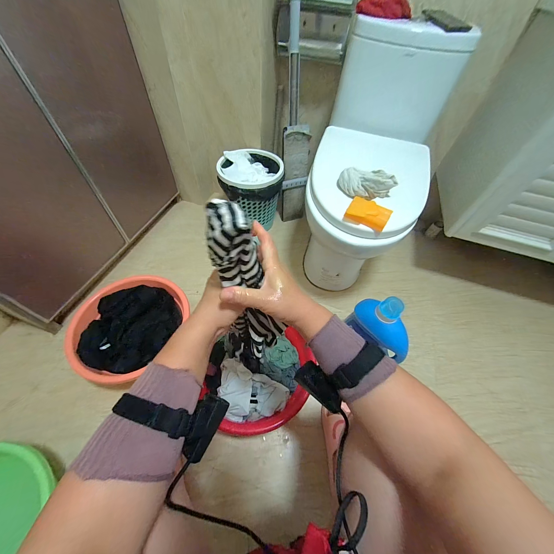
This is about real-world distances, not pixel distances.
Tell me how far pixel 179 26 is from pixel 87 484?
1138mm

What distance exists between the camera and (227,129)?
0.982 metres

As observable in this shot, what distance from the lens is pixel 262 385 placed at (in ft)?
2.143

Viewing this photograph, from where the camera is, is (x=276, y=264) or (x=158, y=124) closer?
(x=276, y=264)

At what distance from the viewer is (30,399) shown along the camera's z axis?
698 mm

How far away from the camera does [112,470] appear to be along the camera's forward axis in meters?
0.202

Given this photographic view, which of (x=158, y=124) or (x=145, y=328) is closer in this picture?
(x=145, y=328)

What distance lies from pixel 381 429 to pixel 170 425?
22.9cm

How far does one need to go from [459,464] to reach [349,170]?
2.044 ft

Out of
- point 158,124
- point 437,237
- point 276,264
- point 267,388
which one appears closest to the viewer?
point 276,264

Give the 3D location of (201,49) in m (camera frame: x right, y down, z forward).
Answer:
(-0.263, -0.794, 0.812)

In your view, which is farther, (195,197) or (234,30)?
(195,197)

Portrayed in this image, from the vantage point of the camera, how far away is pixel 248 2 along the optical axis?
687 mm

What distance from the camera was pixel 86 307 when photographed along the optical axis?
729 millimetres

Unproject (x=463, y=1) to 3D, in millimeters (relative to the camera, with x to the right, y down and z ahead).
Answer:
(555, -822, 694)

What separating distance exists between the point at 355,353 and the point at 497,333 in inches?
39.88

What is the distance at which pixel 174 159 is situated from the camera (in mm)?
1057

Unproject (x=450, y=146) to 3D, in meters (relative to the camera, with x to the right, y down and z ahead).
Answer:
(0.703, -0.528, 0.942)

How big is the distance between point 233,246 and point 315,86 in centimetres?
103.8

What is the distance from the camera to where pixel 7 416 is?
669 mm

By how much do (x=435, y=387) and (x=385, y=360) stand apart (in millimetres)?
699

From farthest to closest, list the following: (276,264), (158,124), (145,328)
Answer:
(158,124), (145,328), (276,264)

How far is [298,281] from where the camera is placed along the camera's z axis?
100.4 centimetres
